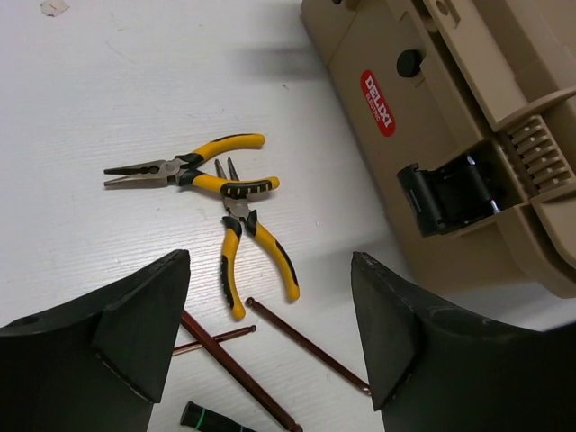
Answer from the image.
1. If a hook dragged the toolbox at pixel <456, 89> horizontally until it lined up with the picture's centre, would it move left or right?
left
2. Starting at the middle of the photo, does the path to the toolbox at pixel <456, 89> head towards or away from the right border?
towards
